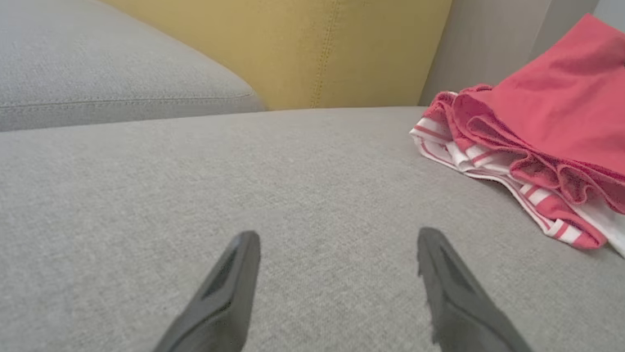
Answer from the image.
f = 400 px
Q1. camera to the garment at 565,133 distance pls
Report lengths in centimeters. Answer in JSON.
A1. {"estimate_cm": 28.6}

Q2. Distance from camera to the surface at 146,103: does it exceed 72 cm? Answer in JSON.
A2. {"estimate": false}

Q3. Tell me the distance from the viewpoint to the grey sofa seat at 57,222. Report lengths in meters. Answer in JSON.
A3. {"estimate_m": 0.172}

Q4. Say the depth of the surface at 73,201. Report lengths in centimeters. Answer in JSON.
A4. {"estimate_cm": 18.7}

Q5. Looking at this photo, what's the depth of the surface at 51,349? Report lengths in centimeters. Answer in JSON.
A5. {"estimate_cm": 11.9}

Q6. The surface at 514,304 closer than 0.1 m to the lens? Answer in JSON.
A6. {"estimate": false}

